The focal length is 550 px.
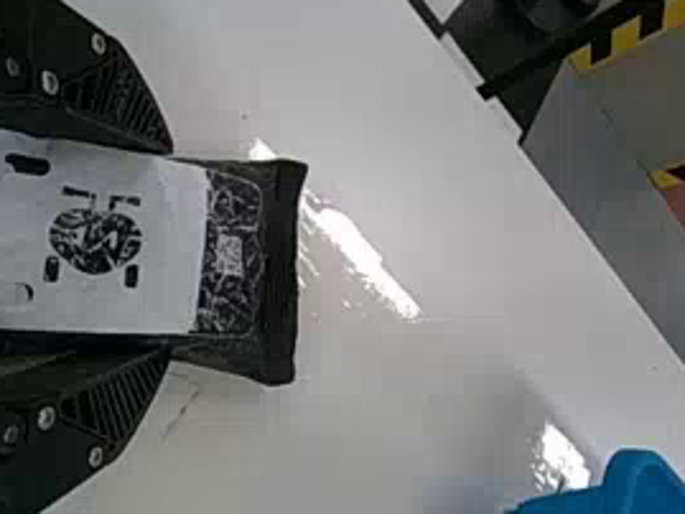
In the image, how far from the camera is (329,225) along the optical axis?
26.6 cm

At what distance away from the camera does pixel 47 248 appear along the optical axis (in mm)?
164

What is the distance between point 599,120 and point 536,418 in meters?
2.14

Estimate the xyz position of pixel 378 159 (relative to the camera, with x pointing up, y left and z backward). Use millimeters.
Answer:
(53, -19, -296)

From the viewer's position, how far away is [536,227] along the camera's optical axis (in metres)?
0.37

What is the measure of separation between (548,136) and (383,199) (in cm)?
179.6

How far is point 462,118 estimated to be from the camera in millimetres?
347

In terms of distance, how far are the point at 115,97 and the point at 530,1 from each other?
2222mm

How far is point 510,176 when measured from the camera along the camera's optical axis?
36.3cm

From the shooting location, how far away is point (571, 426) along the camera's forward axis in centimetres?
34.3

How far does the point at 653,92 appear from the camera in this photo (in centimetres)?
204.9

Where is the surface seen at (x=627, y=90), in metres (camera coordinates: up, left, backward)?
(0.647, -1.103, -2.092)

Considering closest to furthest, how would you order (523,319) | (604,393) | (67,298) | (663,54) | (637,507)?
(67,298)
(637,507)
(523,319)
(604,393)
(663,54)

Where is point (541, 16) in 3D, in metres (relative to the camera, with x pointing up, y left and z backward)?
(0.913, -0.752, -2.052)

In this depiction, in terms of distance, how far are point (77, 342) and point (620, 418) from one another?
0.35 meters

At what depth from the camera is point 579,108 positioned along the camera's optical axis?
6.815 ft

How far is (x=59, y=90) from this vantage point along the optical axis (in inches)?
4.85

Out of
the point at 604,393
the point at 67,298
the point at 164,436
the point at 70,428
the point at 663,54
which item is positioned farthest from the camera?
the point at 663,54

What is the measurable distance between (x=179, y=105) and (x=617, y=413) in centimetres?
34.2

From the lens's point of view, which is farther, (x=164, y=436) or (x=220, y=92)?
(x=220, y=92)

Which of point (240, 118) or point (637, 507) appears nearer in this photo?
point (240, 118)

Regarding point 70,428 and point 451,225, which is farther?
point 451,225

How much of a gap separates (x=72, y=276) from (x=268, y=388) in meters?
0.09
